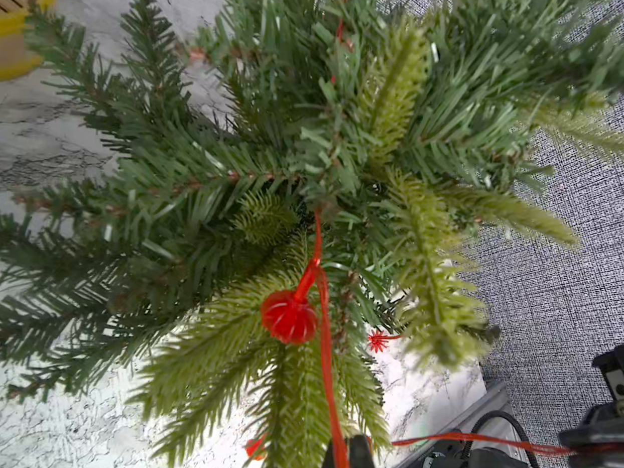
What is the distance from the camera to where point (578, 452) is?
0.111 metres

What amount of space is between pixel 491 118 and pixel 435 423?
55.4cm

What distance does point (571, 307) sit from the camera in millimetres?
577

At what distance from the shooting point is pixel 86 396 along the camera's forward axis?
0.296 m

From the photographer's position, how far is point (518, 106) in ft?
0.408

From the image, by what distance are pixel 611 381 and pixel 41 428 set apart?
397 millimetres

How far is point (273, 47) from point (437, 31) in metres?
0.063

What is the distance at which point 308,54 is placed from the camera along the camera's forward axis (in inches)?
5.58

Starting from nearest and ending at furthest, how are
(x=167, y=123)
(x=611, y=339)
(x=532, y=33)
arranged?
1. (x=532, y=33)
2. (x=167, y=123)
3. (x=611, y=339)

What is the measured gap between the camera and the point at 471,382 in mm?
626

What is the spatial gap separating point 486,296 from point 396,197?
27.26 inches

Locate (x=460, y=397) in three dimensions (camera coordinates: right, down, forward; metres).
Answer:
(0.282, 0.290, 0.594)

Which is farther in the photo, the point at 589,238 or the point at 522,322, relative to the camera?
the point at 522,322

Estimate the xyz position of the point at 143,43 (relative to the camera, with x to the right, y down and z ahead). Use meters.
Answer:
(-0.082, -0.087, 0.181)

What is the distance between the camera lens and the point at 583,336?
56.3cm

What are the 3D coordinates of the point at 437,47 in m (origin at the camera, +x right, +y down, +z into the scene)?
(0.049, -0.066, 0.131)

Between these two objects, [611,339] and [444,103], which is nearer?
[444,103]

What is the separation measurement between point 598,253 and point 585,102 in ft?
1.953

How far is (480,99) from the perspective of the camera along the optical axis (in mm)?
123

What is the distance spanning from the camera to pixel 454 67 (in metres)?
0.126

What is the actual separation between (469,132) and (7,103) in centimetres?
39.4

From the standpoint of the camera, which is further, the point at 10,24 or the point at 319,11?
the point at 10,24

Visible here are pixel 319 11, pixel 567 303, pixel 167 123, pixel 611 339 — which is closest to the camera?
pixel 319 11
